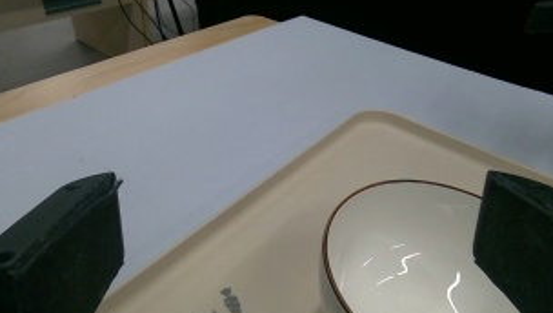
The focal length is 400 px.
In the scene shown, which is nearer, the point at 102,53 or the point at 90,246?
the point at 90,246

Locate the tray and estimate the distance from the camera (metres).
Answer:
[270, 248], 0.256 metres

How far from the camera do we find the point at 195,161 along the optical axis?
1.059 feet

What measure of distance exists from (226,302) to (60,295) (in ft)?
0.546

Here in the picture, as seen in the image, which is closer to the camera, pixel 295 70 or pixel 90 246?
pixel 90 246

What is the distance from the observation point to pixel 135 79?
0.422m

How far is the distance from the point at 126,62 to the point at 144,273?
0.345 m

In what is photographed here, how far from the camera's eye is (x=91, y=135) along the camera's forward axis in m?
0.335

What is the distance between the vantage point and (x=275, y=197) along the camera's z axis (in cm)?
29.5

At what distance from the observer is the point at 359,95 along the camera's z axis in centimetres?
43.8

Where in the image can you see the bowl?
[413,293]

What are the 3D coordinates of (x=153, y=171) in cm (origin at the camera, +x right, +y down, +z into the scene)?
(-9.7, 1.2, 30.7)

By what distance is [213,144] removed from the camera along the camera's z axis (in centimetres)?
34.3

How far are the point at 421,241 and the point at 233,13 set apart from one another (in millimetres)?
1280

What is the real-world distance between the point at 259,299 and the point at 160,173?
134 mm

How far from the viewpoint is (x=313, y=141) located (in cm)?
36.1

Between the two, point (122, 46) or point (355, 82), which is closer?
point (355, 82)

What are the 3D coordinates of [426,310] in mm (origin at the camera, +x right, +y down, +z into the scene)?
(86, 88, 228)

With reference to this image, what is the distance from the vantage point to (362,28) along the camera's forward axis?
1047 millimetres
